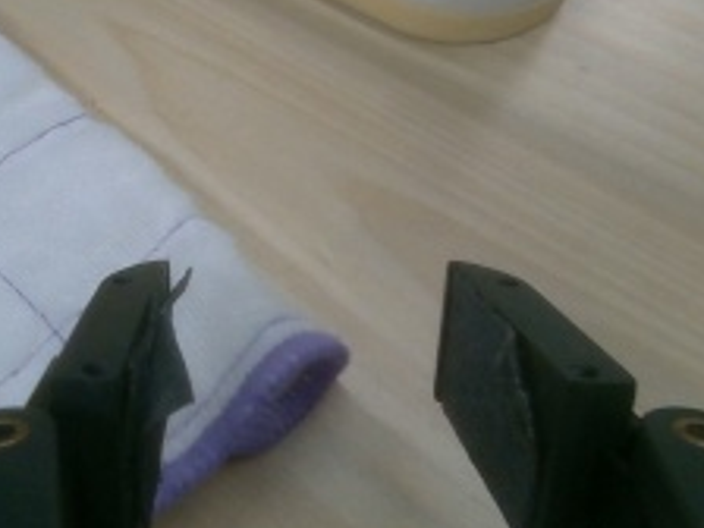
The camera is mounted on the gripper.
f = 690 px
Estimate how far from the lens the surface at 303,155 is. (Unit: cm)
around 17.0 centimetres
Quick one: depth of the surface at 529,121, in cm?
around 18.0 centimetres
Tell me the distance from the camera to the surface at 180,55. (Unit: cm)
around 18.3 centimetres
